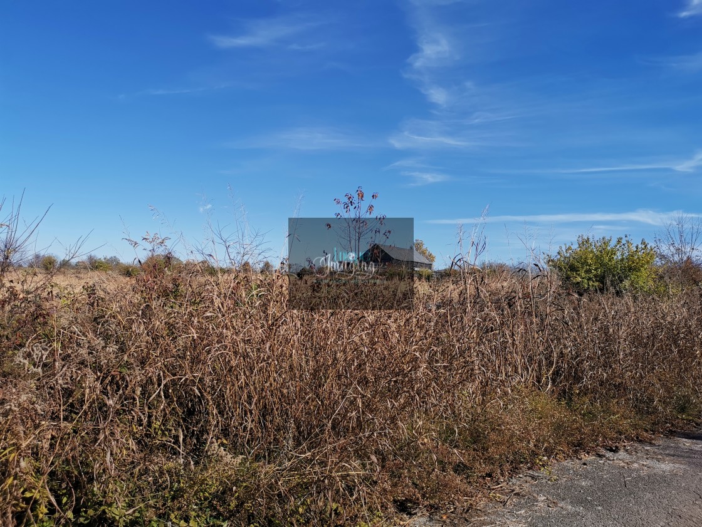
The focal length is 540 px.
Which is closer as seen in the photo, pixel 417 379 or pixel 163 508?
pixel 163 508

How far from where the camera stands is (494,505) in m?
4.14

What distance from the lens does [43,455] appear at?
337cm

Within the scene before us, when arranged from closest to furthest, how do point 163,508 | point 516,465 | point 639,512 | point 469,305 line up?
1. point 163,508
2. point 639,512
3. point 516,465
4. point 469,305

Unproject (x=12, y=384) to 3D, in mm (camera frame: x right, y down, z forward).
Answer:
(-2238, 801, 3553)

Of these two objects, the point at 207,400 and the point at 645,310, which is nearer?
the point at 207,400

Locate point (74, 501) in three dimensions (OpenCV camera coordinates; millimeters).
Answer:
(-1700, 1465, 3312)

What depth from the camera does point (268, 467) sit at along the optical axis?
361cm

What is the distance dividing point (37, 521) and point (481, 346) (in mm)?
4214

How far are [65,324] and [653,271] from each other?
53.0ft

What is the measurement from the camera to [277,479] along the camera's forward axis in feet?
11.6

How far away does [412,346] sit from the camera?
4.77m

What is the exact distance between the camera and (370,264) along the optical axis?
8.05 m

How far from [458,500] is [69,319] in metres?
3.61

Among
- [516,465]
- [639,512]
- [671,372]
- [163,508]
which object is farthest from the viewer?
[671,372]

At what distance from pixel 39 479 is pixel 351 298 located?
3.32 meters

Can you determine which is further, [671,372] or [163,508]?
[671,372]

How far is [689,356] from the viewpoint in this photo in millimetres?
8117

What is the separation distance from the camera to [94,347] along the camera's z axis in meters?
4.13

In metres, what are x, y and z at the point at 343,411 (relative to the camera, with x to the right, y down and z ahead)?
(-0.06, 1.12, 4.09)

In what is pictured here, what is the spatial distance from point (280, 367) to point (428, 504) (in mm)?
1521

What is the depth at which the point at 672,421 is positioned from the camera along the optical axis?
656 cm

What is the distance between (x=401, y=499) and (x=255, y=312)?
1.87 m
